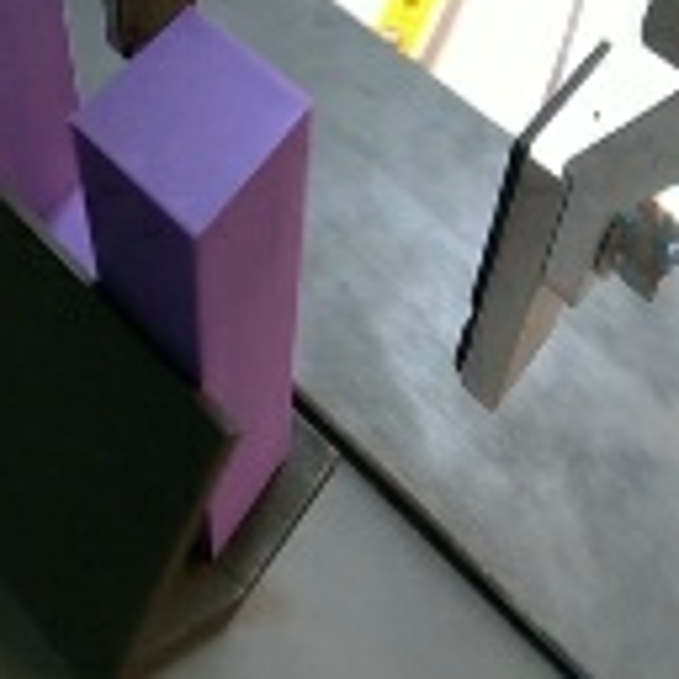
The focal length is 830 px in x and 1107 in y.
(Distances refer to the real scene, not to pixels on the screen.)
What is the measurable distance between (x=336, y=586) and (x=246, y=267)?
14.0 cm

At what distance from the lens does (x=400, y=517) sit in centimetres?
37.6

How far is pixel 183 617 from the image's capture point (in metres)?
0.18

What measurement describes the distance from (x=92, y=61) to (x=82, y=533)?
1.196 feet

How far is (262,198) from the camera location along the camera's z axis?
0.14 meters

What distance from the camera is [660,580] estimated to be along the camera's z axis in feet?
1.24

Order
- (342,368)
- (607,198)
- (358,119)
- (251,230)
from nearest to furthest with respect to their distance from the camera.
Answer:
(607,198)
(251,230)
(342,368)
(358,119)

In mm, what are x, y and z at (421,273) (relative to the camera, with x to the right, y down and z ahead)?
(42, -26, 437)

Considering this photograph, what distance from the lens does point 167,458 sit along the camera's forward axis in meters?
0.15

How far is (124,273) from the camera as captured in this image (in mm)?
151

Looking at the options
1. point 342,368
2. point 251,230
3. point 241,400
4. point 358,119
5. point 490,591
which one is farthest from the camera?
point 358,119

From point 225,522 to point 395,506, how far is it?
18.8cm

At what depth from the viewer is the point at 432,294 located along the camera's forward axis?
0.43 m

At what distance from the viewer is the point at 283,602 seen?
0.789 feet

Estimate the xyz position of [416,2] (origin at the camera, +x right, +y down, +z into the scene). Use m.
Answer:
(0.052, -0.174, 0.577)

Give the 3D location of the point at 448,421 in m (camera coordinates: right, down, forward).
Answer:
(0.050, 0.029, 0.398)

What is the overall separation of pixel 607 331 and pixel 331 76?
0.19 m

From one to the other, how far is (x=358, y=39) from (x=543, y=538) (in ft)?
0.84

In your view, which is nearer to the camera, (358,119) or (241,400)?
(241,400)

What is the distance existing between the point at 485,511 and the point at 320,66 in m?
0.23

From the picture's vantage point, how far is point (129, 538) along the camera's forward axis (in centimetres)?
15.5

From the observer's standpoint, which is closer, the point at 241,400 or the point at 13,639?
the point at 13,639
